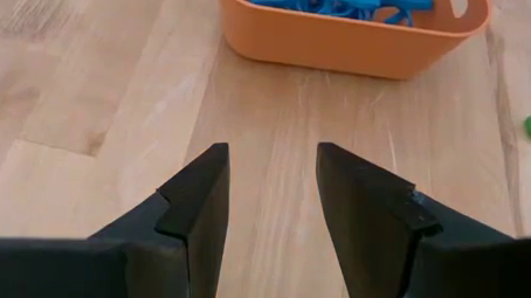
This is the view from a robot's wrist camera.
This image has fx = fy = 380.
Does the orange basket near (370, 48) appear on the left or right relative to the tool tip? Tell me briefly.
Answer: Hmm, right.
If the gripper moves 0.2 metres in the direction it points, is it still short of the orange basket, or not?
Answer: no
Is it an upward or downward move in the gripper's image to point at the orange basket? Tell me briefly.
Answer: Up, in the image.
